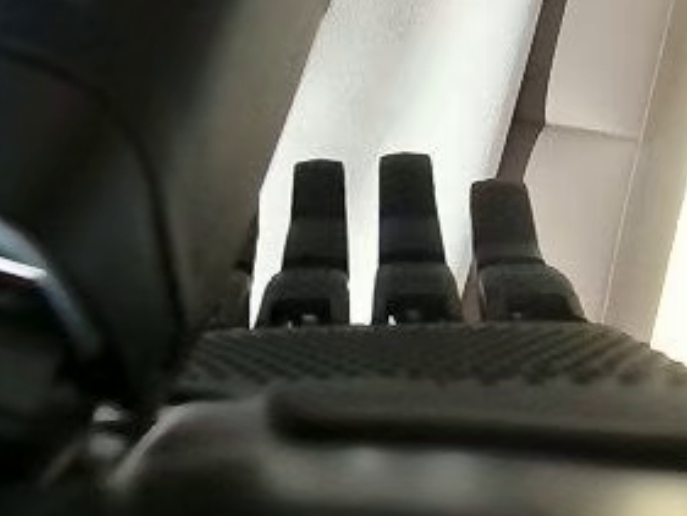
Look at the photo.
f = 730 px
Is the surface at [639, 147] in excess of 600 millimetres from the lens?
no

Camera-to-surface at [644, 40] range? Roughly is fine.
435 millimetres

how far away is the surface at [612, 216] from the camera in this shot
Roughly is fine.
460 millimetres

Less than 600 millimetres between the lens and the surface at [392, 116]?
yes

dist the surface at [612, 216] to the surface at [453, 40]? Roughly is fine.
144 millimetres

